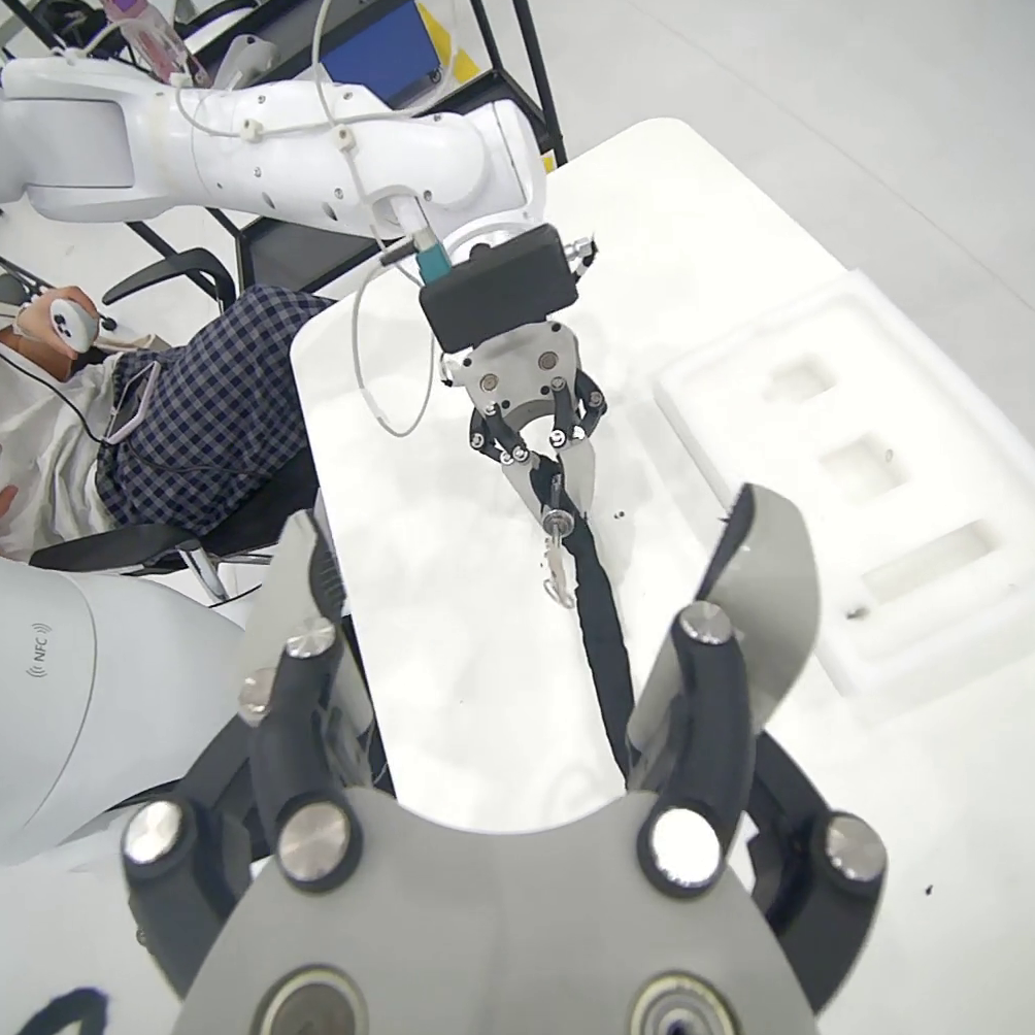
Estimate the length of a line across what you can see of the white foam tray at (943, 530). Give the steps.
Physical span ~ 30.2 cm
Edge pixels: (780, 310), (985, 634)
Span in pixels = sqrt((985 - 780)**2 + (634 - 310)**2) = 383 px
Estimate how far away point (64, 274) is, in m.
2.138
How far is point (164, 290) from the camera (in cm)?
199.6
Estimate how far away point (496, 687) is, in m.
0.444
